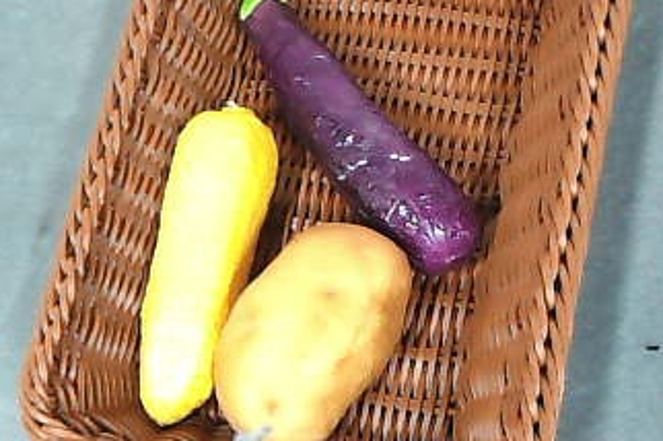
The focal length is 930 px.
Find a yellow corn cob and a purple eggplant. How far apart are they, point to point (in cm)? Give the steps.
Yellow corn cob: pixel (225, 157), depth ≈ 36.9 cm
Purple eggplant: pixel (400, 190), depth ≈ 35.1 cm
Difference across the image ≈ 6.8 cm
Depth difference = 36.9 - 35.1 = 1.8 cm
Distance = sqrt(difference across the image^2 + depth difference^2) = sqrt(6.8^2 + 1.8^2) = 7.0 cm
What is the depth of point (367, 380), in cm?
34.3
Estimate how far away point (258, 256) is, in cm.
40.4
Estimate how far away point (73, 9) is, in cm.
46.4
